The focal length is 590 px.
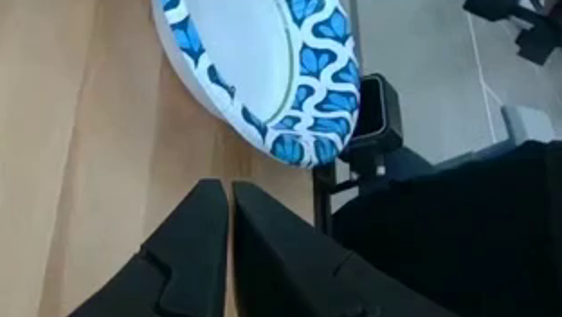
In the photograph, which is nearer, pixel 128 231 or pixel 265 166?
pixel 128 231

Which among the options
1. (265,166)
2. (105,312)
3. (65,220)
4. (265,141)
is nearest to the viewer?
(105,312)

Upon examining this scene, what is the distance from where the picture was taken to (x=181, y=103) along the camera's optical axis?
0.308 meters

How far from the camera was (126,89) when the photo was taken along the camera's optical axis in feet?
0.906

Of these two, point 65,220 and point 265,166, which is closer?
point 65,220

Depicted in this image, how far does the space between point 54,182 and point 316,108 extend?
18.5cm

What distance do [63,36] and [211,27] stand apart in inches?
4.42

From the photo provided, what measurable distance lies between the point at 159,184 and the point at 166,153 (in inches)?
0.71

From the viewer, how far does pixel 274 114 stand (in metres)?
0.366

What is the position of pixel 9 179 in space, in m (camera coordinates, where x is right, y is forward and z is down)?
(-0.104, 0.213, 0.009)

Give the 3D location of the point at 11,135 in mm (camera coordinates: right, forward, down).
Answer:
(-106, 217, -8)

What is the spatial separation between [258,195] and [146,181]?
18.4 centimetres

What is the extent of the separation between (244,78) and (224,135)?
0.047 m

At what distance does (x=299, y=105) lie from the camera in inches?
14.80

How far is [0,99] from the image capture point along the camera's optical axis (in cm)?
21.6

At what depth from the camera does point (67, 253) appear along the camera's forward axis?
228 mm

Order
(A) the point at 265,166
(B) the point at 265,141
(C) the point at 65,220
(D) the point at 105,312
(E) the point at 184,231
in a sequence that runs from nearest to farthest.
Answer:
1. (D) the point at 105,312
2. (E) the point at 184,231
3. (C) the point at 65,220
4. (B) the point at 265,141
5. (A) the point at 265,166

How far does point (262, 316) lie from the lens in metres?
0.083

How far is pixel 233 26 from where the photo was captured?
361mm

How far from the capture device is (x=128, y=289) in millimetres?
65

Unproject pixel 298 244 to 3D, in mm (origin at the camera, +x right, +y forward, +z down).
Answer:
(2, 80, 11)

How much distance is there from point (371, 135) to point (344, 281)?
1.049ft

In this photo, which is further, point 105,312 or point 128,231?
point 128,231
